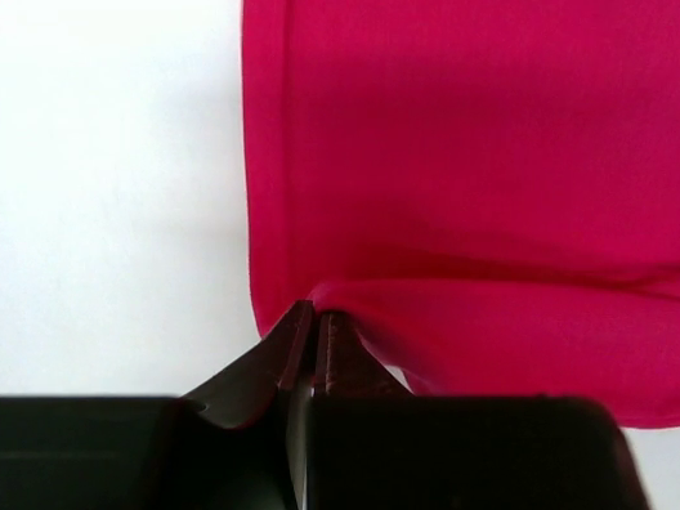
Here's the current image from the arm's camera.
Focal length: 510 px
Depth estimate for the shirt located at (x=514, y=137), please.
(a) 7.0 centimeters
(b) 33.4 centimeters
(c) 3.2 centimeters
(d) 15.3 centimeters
(d) 15.3 centimeters
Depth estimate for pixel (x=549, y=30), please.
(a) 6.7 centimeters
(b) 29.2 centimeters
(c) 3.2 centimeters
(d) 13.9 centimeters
(d) 13.9 centimeters
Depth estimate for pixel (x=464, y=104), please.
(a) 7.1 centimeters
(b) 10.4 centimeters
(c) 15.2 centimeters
(c) 15.2 centimeters
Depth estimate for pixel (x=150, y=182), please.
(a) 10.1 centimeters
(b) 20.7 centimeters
(b) 20.7 centimeters
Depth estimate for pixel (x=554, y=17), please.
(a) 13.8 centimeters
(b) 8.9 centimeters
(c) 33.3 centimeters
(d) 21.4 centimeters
(a) 13.8 centimeters
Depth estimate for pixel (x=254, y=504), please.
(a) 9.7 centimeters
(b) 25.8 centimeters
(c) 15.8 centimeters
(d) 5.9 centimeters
(d) 5.9 centimeters
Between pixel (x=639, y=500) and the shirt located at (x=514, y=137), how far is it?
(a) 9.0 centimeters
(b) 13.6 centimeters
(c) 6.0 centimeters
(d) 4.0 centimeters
(b) 13.6 centimeters
